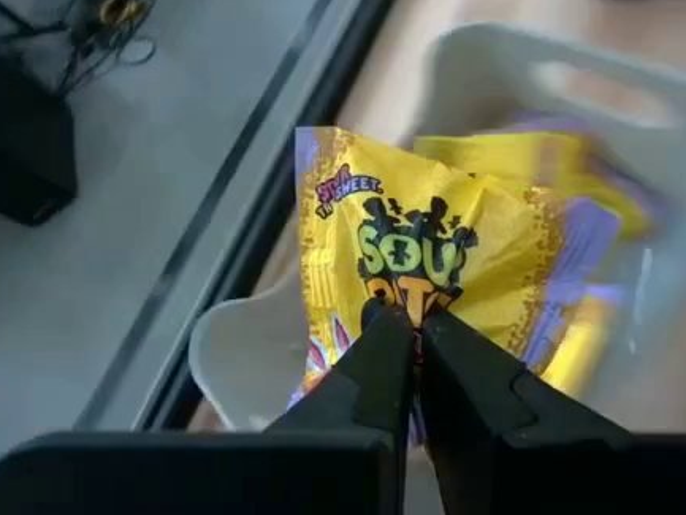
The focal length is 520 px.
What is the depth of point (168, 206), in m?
1.825
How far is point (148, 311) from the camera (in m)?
1.652
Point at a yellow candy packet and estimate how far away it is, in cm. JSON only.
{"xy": [431, 236], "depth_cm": 11.2}
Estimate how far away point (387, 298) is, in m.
0.108
